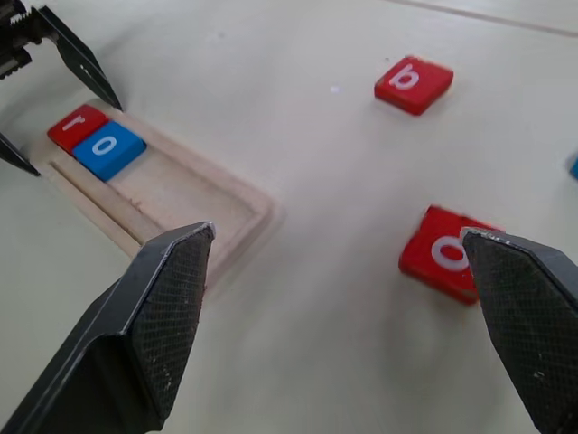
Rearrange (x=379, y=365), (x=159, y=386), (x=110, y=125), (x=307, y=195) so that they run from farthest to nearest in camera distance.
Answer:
(x=110, y=125) > (x=307, y=195) > (x=379, y=365) > (x=159, y=386)

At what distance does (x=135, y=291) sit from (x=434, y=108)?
174 mm

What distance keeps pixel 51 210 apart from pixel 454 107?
0.22 metres

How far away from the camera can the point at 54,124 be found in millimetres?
240

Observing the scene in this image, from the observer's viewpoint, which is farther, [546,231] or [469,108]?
[469,108]

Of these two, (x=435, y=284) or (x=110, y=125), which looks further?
(x=110, y=125)

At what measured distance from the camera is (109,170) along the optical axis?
7.69 inches

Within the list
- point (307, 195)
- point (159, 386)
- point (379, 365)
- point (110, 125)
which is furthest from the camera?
point (110, 125)

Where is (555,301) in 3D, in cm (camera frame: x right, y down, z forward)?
(5.1, 1.6, 6.6)

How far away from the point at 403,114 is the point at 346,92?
0.04 meters

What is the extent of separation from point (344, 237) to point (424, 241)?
0.107 feet

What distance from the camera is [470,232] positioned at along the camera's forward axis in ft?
0.32

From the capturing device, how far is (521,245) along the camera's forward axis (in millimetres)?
80

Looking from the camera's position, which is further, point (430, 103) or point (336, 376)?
point (430, 103)

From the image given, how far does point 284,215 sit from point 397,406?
8.8cm

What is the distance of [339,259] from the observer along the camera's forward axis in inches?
5.81

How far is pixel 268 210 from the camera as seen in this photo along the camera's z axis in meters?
0.17

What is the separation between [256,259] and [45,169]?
0.15 metres

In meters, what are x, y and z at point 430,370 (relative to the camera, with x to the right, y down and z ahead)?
(0.048, 0.051, 0.117)

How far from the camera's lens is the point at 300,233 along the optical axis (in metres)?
0.16

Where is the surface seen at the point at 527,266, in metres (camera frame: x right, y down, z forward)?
(0.051, 0.011, 0.074)

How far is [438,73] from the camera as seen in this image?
0.19m

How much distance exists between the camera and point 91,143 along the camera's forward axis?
207 mm
